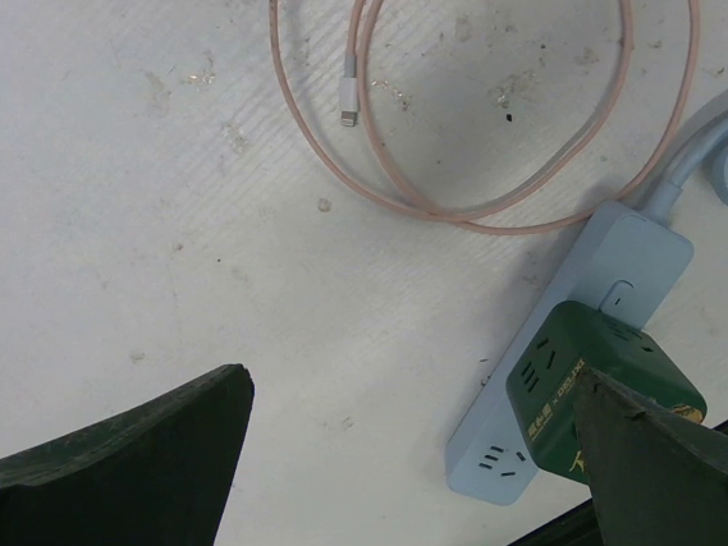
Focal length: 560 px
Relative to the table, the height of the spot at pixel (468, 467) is 2.9cm.
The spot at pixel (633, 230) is 2.8cm above the table.
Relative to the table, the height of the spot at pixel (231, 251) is 0.0cm.
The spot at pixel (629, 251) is 2.8cm above the table.
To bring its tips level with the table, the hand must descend 13.5cm.
